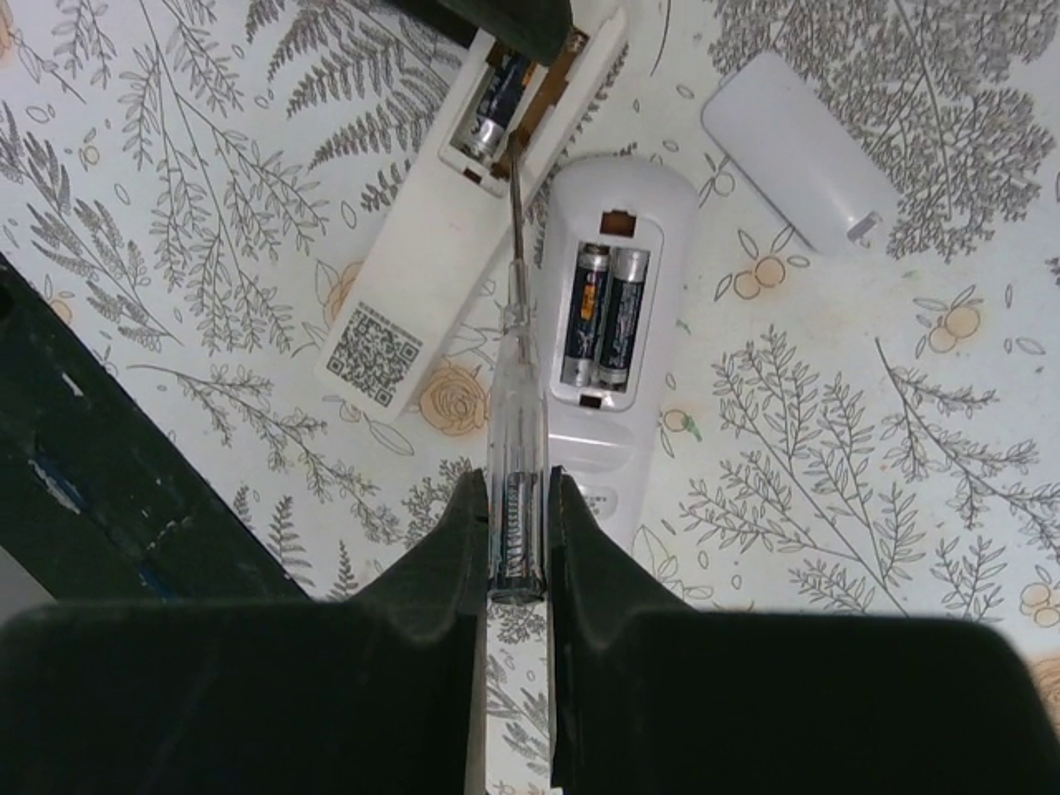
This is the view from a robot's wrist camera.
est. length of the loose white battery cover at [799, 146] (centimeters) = 7.1
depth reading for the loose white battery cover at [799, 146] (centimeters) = 18.8
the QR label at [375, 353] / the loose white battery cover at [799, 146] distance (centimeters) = 14.6
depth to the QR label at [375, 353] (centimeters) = 22.0
